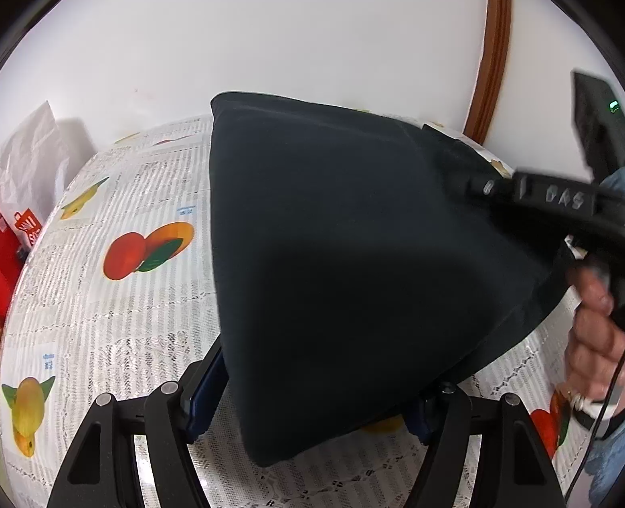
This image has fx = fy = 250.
Q: Point to a dark garment, then give the depth in m.
A: <350, 269>, 0.094 meters
Q: Where in the image do you see the fruit-print tablecloth, and how far from the camera (in m)?
A: <122, 317>, 0.122 meters
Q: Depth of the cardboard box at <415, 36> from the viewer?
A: I can't spot any cardboard box.
Q: which is deeper the point at <324, 346> or the point at <402, 103>
A: As for the point at <324, 346> and the point at <402, 103>, the farther away is the point at <402, 103>.
